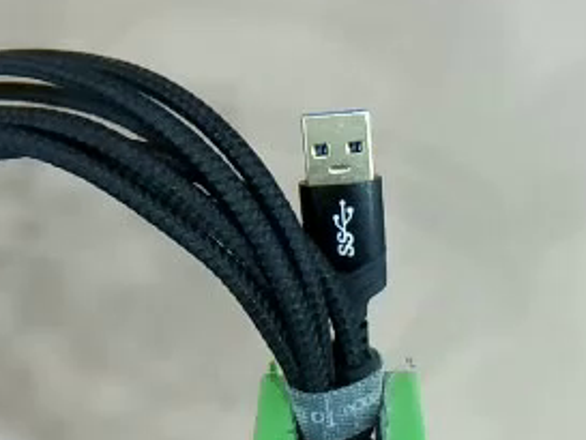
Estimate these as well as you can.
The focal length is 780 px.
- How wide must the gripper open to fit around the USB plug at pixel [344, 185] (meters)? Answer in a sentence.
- The real width of the USB plug at pixel [344, 185] is roughly 0.014 meters.
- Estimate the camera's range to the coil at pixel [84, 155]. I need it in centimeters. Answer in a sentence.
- In camera coordinates, the coil at pixel [84, 155] has a depth of 12.3 centimeters.
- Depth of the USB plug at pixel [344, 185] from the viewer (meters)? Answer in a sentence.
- The depth of the USB plug at pixel [344, 185] is 0.130 meters.
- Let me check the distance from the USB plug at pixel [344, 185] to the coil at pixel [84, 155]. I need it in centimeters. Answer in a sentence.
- The actual distance between the USB plug at pixel [344, 185] and the coil at pixel [84, 155] is close to 4.3 centimeters.
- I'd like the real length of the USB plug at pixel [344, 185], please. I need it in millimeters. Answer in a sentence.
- In real life, the USB plug at pixel [344, 185] is about 31 millimeters long.
